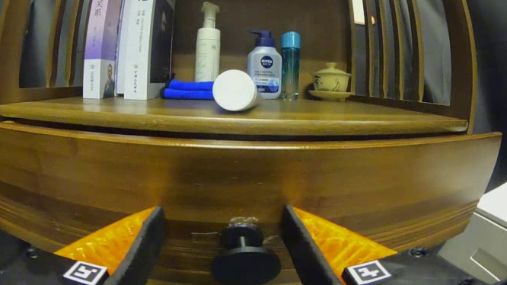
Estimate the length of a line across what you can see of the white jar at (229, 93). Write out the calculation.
Real span ≈ 3.7 cm
Edge pixels: (215, 101), (253, 82)
Span in the image = √((253 - 215)² + (101 - 82)²) = 42 px
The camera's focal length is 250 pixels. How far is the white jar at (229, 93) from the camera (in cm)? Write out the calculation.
Distance from the camera = focal length × real span / span in the image = 250 × 3.7 / 42 = 22.0 cm
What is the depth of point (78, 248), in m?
0.085
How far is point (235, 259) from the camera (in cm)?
10.9
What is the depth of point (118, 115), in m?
0.189
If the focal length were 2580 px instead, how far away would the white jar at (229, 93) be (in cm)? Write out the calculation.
Distance from the camera = focal length × real span / span in the image = 2580 × 3.7 / 42 = 227.3 cm
